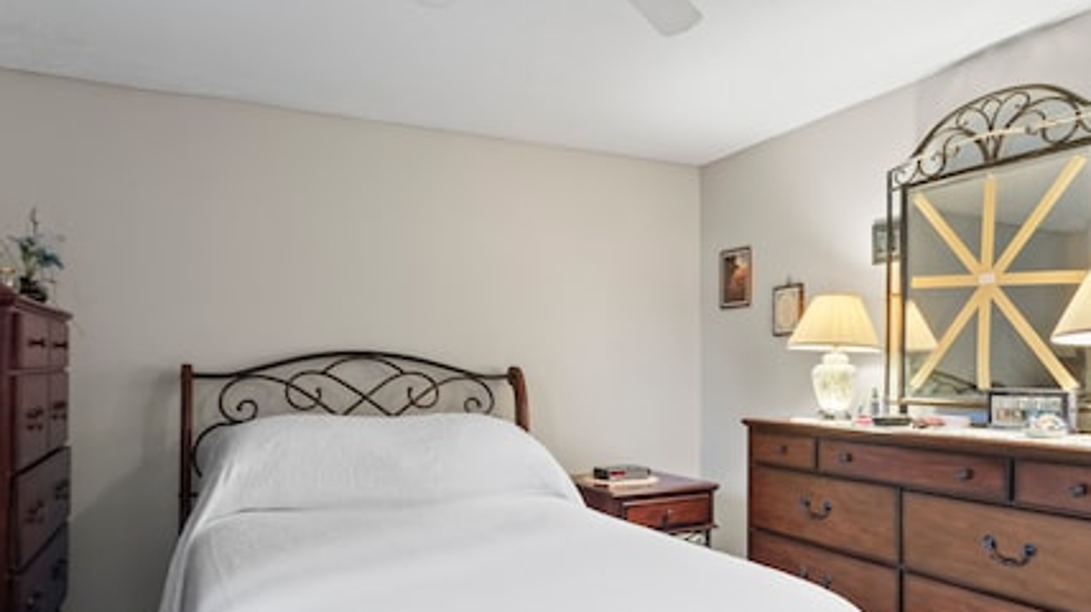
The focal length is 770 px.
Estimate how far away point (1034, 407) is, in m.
2.596
